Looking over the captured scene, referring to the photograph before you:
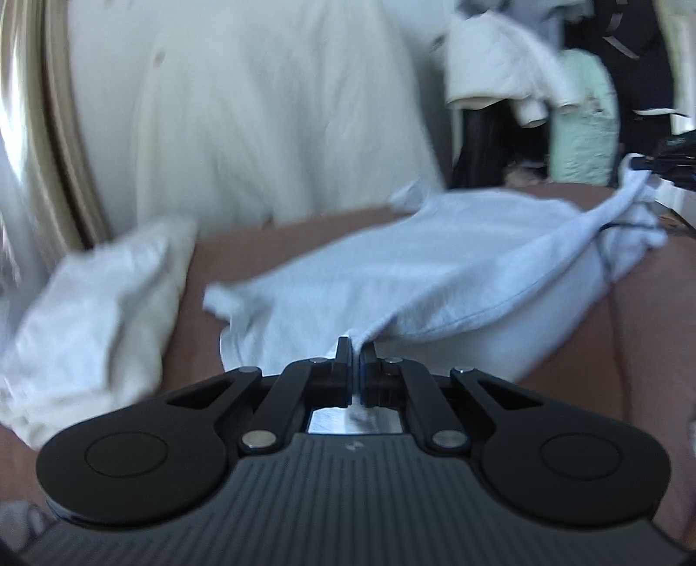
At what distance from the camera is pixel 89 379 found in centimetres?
26.6

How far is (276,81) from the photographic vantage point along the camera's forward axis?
677 mm

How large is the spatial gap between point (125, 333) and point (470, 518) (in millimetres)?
449

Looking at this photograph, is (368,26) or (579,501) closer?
(579,501)

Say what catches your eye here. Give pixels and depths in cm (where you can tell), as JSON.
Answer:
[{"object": "black cable", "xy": [627, 225]}, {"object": "pale blue T-shirt", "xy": [418, 261]}, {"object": "cream sheet", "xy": [261, 122], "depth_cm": 70.4}, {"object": "folded white garment", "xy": [96, 314], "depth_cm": 33.4}]

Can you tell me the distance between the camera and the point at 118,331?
331mm

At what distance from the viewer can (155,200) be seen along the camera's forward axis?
0.78 meters

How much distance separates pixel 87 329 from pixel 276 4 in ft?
2.79

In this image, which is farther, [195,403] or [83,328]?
[83,328]

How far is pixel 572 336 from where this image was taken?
0.28m

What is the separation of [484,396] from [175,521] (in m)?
0.08

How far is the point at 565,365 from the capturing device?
263 millimetres

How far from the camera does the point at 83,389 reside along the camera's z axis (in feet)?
0.86

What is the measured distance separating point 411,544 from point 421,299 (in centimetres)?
14.0

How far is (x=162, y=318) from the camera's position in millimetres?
423

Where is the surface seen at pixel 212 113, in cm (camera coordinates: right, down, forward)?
(-35.0, -41.2, 68.2)

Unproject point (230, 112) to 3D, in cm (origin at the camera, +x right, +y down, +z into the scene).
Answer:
(-30.3, -41.1, 68.6)

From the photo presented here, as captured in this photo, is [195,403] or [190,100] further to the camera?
[190,100]
